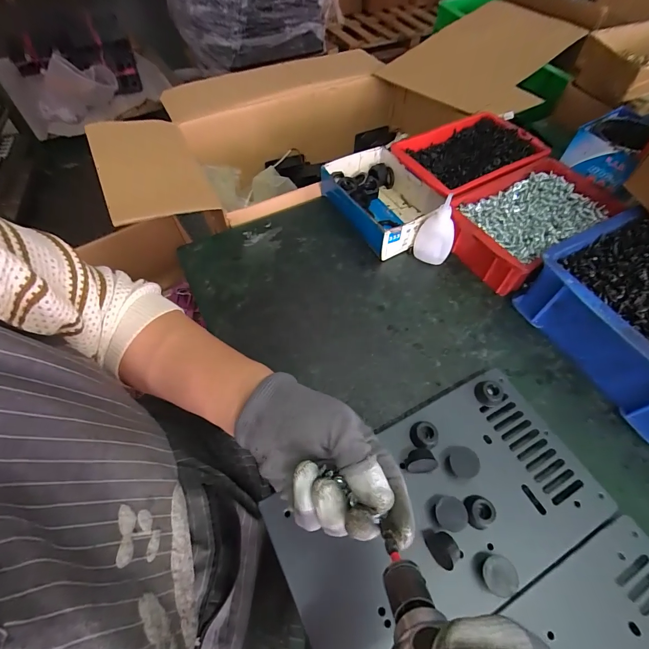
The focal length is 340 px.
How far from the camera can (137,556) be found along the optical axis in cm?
21.3

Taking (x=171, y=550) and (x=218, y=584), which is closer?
(x=171, y=550)

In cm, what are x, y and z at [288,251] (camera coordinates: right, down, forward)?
(-4.9, -9.9, 46.3)

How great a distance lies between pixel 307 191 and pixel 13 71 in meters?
2.441

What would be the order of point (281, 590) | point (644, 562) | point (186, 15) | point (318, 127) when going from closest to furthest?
point (644, 562), point (281, 590), point (318, 127), point (186, 15)

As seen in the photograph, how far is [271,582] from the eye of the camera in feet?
1.452

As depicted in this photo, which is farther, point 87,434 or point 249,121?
point 249,121

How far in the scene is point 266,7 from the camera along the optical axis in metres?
1.926

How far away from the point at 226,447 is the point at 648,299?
491mm

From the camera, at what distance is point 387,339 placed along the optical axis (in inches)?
15.45

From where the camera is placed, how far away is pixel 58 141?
1.705 metres

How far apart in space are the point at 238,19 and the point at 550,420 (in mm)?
2518

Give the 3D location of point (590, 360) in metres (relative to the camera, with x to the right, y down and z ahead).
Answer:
(0.278, 0.037, 0.357)

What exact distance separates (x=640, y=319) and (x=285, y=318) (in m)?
0.349

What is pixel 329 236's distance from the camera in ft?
1.554

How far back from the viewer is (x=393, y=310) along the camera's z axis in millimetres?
411

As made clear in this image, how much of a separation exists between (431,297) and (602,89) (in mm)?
533

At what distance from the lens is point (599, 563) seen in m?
0.264

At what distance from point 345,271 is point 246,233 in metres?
0.151

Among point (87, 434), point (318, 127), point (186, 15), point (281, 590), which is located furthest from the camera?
point (186, 15)

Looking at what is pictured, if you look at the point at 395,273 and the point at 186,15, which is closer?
the point at 395,273

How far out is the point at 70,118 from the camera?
1.764 meters

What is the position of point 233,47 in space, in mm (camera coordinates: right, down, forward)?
(-549, -1666, 2051)
